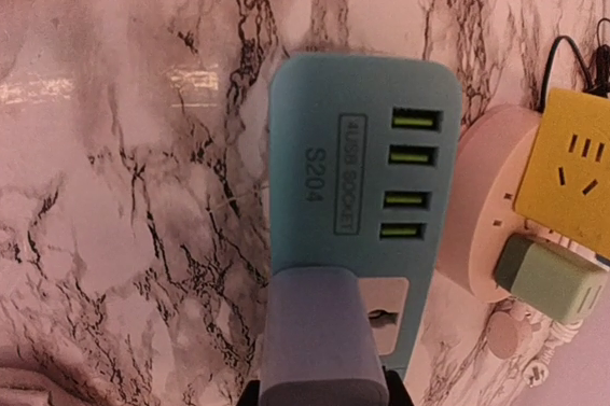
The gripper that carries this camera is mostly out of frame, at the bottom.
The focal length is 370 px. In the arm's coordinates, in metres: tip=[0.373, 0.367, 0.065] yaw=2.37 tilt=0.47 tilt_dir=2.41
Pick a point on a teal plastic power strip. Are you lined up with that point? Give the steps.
Teal plastic power strip: at (364, 127)
Spot straight below the gripper: (311, 397)
Error right in the image ≈ 0.023 m
Error up in the image ≈ 0.067 m
Image right, in the arm's axes = (cos(yaw), sin(yaw)) = (cos(2.37), sin(2.37)) = (-0.717, 0.697)
Image up, in the arm's axes = (-sin(yaw), cos(yaw)) = (-0.697, -0.717)
Move = error right × image right + error up × image up = 0.023 × (-0.717, 0.697) + 0.067 × (-0.697, -0.717) = (-0.063, -0.032) m
Goal = tip + move = (0.373, 0.367) + (-0.063, -0.032) = (0.310, 0.335) m
Distance to move = √((-0.063)² + (-0.032)²) = 0.071 m
Lined up (within 0.02 m)? 0.071 ≥ 0.02, so no
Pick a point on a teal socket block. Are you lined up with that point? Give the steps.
Teal socket block: at (542, 273)
Spot straight below the gripper: (311, 397)
Error right in the image ≈ 0.111 m
Error up in the image ≈ 0.003 m
Image right, in the arm's axes = (cos(yaw), sin(yaw)) = (cos(2.37), sin(2.37)) = (-0.717, 0.697)
Image up, in the arm's axes = (-sin(yaw), cos(yaw)) = (-0.697, -0.717)
Move = error right × image right + error up × image up = 0.111 × (-0.717, 0.697) + 0.003 × (-0.697, -0.717) = (-0.082, 0.075) m
Goal = tip + move = (0.373, 0.367) + (-0.082, 0.075) = (0.291, 0.442) m
Distance to move = √((-0.082)² + 0.075²) = 0.111 m
Lined up (within 0.02 m)? 0.111 ≥ 0.02, so no
